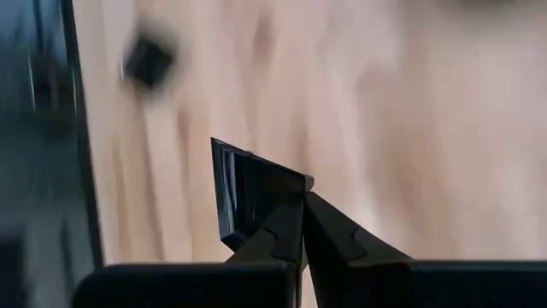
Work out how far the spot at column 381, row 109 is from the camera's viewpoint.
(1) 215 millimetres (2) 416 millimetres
1
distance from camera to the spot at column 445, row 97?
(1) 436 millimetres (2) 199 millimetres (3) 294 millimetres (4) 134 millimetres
2
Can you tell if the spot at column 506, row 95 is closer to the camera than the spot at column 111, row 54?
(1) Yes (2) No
1
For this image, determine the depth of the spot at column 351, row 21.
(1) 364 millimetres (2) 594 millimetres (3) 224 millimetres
3
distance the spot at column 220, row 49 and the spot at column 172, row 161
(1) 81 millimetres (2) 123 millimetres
2
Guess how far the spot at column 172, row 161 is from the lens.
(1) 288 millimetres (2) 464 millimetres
1
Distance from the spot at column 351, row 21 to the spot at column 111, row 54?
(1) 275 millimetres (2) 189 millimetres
1
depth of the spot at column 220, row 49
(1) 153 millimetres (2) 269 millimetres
2
